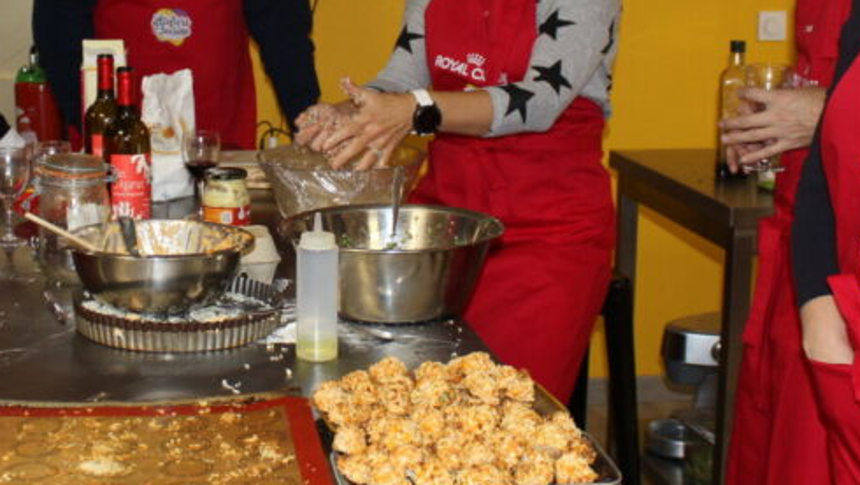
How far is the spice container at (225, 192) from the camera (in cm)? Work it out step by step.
Endpoints: (225, 165), (225, 225)
True span: about 11.1 cm
Span in pixels = 225 - 165 = 60 px
Focal length: about 1280 px
Depth = focal length * true span / span in pixels = 1280 * 11.1 / 60 = 236.8 cm
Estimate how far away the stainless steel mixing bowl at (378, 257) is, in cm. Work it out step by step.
Endpoints: (283, 240), (500, 235)
True span: about 32.4 cm
Span in pixels = sqrt((500 - 283)^2 + (240 - 235)^2) = 217 px
Depth = focal length * true span / span in pixels = 1280 * 32.4 / 217 = 191.1 cm
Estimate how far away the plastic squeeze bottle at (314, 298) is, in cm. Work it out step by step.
Endpoints: (317, 214), (316, 364)
True span: about 20.8 cm
Span in pixels = sqrt((317 - 316)^2 + (364 - 214)^2) = 150 px
Depth = focal length * true span / span in pixels = 1280 * 20.8 / 150 = 177.5 cm
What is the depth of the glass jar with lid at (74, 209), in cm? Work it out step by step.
Endpoints: (65, 151), (65, 280)
True span: about 22.4 cm
Span in pixels = 280 - 151 = 129 px
Depth = focal length * true span / span in pixels = 1280 * 22.4 / 129 = 222.3 cm
